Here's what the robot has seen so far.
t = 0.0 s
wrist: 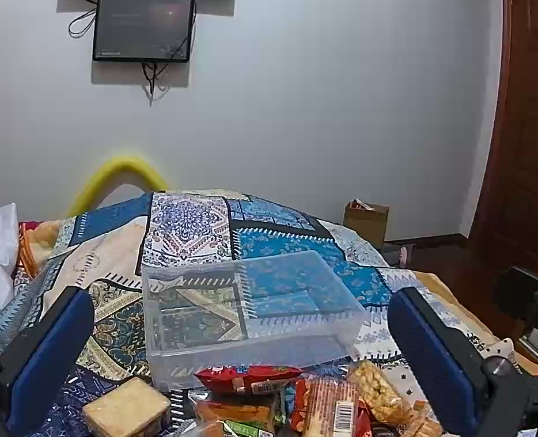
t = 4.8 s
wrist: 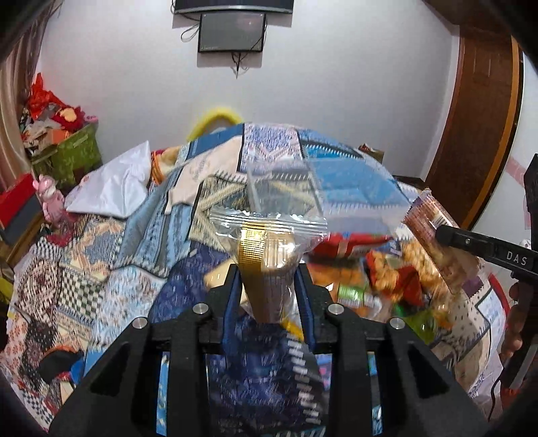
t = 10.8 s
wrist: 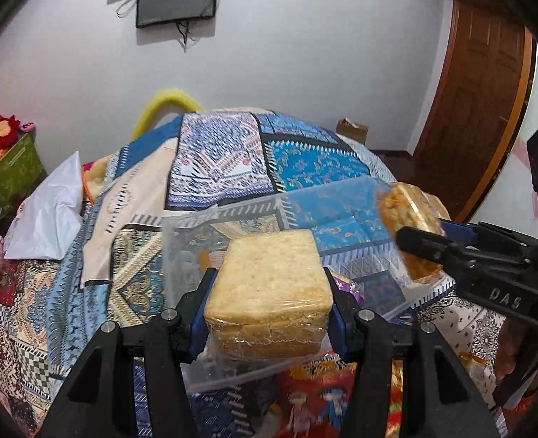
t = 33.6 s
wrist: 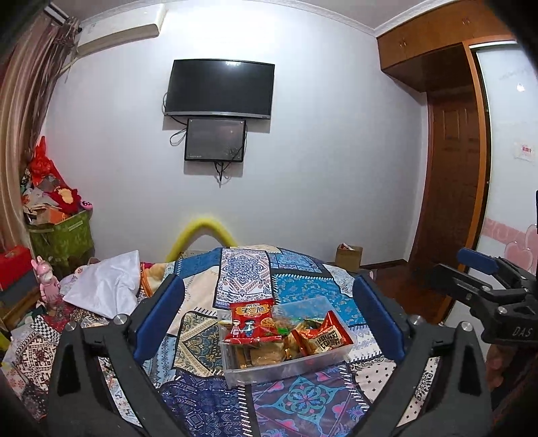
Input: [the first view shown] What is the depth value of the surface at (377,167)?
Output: approximately 1.83 meters
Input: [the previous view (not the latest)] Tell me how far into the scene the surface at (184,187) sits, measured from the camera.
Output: approximately 0.32 meters
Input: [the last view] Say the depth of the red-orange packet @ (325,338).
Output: approximately 0.31 meters
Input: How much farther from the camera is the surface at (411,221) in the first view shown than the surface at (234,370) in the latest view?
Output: 1.80 meters
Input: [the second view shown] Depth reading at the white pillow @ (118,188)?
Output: approximately 0.62 meters
